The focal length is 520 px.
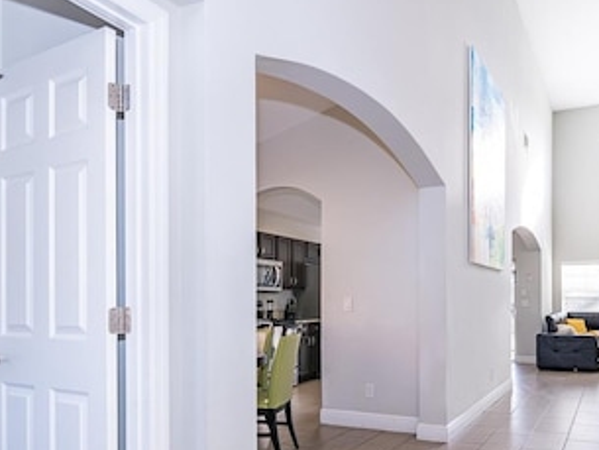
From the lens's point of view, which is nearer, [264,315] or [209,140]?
[209,140]

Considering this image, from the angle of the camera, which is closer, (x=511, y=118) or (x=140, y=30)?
(x=140, y=30)

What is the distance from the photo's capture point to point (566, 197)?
1025 cm

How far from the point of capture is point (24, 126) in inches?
92.4

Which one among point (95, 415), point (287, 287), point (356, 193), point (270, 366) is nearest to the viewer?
point (95, 415)

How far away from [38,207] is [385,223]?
10.1 ft

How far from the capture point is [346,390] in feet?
15.7

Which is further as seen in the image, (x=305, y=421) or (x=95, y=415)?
(x=305, y=421)

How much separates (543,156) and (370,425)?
6.67m

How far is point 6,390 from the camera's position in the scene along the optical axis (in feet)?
7.41

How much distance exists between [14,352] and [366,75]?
2150 millimetres

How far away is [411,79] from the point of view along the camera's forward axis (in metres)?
3.66

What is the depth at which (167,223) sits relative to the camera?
1.96 m

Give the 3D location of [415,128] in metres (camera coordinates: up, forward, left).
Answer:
(0.66, 3.69, -0.83)

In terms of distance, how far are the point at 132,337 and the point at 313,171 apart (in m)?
3.49

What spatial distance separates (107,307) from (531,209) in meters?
7.46

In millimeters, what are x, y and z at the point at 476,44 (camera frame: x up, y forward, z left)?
(1774, 5249, -1788)

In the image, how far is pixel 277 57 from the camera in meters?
2.37

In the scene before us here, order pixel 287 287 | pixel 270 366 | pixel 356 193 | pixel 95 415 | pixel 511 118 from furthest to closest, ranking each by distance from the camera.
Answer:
1. pixel 287 287
2. pixel 511 118
3. pixel 356 193
4. pixel 270 366
5. pixel 95 415

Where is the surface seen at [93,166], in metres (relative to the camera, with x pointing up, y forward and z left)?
(0.19, 2.01, 0.68)

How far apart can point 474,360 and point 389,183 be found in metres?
1.86

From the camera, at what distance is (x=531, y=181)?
26.2 feet

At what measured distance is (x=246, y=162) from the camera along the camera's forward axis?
7.00 ft
